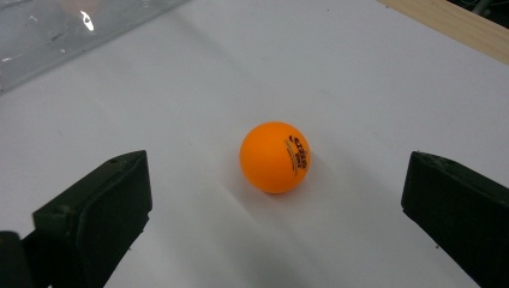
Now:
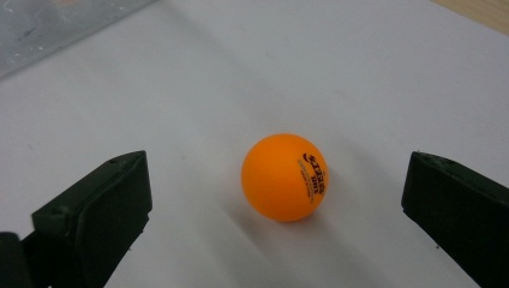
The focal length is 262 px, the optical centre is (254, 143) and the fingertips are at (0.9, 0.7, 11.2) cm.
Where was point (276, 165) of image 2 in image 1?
[267, 145]
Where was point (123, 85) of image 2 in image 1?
[137, 84]
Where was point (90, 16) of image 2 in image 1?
[109, 24]
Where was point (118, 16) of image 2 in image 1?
[133, 24]
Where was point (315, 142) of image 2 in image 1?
[300, 129]
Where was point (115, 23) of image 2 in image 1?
[131, 31]
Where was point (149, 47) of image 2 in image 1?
[160, 51]
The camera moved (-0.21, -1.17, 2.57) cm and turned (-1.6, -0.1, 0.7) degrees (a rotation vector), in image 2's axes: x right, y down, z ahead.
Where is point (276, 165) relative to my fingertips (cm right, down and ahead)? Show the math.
In image 1: (267, 145)
Lens distortion: small
Corrected for the turn = (267, 145) rotated by (1.6, 0.1, -0.7) degrees = (267, 138)
Parallax in y = 138 - 165 = -27 px
Pixels from centre = 138 - 143 = -5 px
Depth = (focal length * move down - pixels from centre * move ahead) / parallax = (262 * (-1.17) - (-5) * 2.57) / (-27) = (-306.54 - (-12.85)) / (-27) = -293.69 / (-27) = 10.9 cm
Right of the camera = (x - centre x) * depth / focal length = (276 - 254) * 10.9 / 262 = 0.9 cm
Down from the camera = (y - centre y) * depth / focal length = (165 - 143) * 10.9 / 262 = 0.9 cm
Offset = (right, down, depth) - fingertips = (0.9, 0.9, 10.9) - (0.9, 0.7, 11.2) = (0.0, 0.2, -0.3) cm
Between the fingers? yes
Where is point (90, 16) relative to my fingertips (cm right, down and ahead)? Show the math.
In image 1: (109, 24)
Lens distortion: small
Corrected for the turn = (109, 24) rotated by (1.6, 0.1, -0.7) degrees = (106, 17)
Parallax in x = 106 - 90 = 16 px
Pixels from centre = 106 - 254 = -148 px
Depth = (focal length * move right - pixels from centre * move ahead) / parallax = (262 * (-0.21) - (-148) * 2.57) / 16 = (-55.02 - (-380.36)) / 16 = 325.34 / 16 = 20.3 cm
Right of the camera: about -12.8 cm
Down from the camera: about -10.0 cm
Offset = (right, down, depth) - fingertips = (-12.8, -10.0, 20.3) - (0.9, 0.7, 11.2) = (-13.7, -10.7, 9.1) cm
Between the fingers? no
